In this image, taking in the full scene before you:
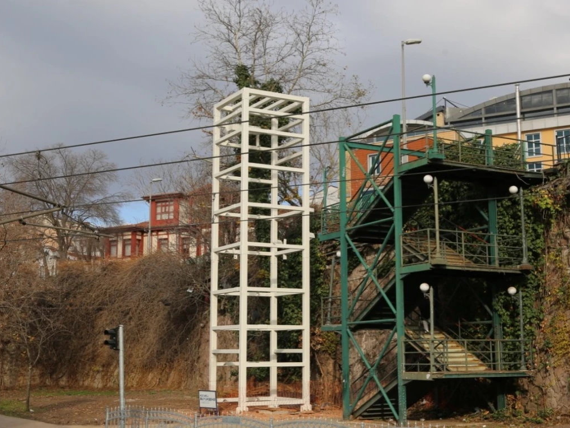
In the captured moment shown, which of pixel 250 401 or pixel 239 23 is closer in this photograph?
pixel 250 401

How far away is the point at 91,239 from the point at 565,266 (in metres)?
40.1

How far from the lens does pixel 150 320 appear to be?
35723 mm

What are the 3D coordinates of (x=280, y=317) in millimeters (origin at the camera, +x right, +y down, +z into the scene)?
(-165, 3807, 28184)

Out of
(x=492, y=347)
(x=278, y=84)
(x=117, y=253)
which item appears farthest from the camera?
(x=117, y=253)

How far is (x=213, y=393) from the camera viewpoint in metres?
20.8

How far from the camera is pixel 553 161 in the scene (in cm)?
2129

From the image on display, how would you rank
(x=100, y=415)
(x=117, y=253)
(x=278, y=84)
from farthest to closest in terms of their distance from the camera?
(x=117, y=253) > (x=278, y=84) > (x=100, y=415)

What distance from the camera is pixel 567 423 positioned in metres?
18.7

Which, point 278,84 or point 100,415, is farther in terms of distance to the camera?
point 278,84

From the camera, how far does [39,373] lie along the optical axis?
123 ft

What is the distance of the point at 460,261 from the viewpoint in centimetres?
1997

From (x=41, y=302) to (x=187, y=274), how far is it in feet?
25.4

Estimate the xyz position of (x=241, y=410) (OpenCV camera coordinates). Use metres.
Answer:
(-1.31, 5.94, 23.10)

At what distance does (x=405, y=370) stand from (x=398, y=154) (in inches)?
253

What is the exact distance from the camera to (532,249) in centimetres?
2064

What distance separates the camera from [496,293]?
2082cm

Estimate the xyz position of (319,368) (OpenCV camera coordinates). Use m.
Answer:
(1.24, 5.56, 27.57)

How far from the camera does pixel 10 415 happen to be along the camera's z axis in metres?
24.8

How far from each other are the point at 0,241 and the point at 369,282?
1489 cm

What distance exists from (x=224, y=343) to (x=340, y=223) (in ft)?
39.3

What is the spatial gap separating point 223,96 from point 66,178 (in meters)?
23.2

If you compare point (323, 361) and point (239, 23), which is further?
point (239, 23)
